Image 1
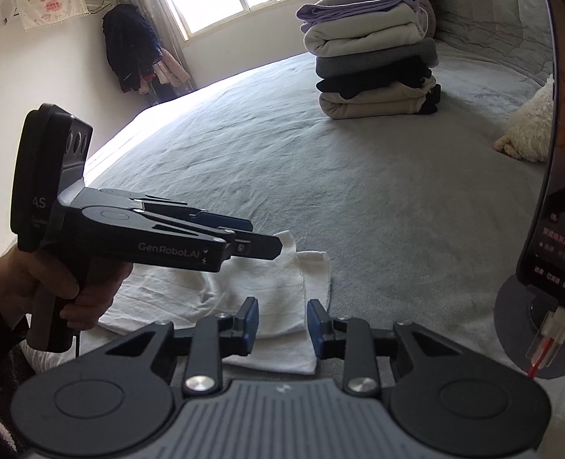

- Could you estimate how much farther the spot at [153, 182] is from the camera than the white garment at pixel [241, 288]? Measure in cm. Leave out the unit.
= 30
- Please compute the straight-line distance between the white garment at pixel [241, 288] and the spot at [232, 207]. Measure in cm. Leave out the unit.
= 13
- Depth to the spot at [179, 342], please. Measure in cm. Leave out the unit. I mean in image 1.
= 8
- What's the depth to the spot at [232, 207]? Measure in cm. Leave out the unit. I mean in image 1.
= 33
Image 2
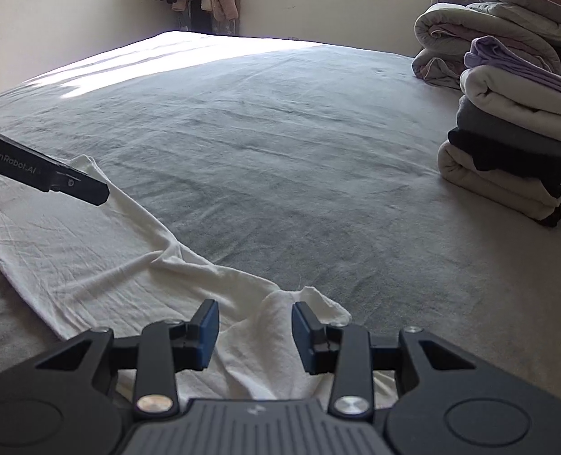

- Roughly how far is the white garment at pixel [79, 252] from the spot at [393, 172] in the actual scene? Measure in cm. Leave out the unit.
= 38
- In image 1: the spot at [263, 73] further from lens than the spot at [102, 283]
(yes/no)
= yes
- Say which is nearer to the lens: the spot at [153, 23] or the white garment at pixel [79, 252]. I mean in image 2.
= white garment at pixel [79, 252]
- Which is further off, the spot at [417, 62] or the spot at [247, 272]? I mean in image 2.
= spot at [417, 62]
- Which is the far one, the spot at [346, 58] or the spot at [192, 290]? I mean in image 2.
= spot at [346, 58]
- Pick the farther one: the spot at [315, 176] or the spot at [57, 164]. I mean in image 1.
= spot at [315, 176]
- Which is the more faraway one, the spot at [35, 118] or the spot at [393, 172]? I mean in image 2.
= spot at [35, 118]
